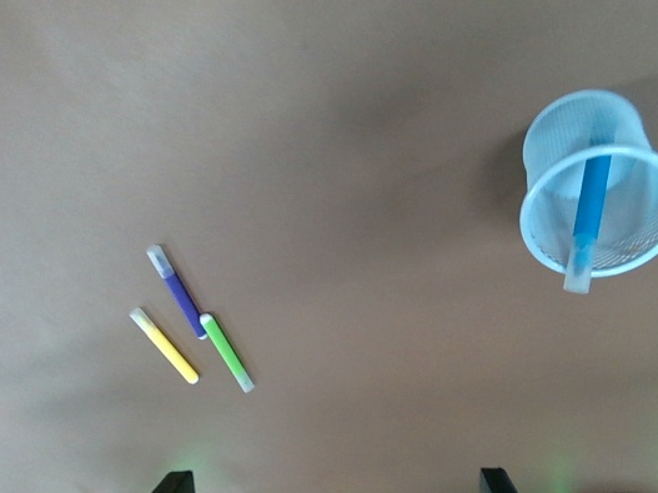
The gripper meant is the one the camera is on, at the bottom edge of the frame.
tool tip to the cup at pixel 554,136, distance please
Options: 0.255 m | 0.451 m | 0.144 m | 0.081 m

0.255 m

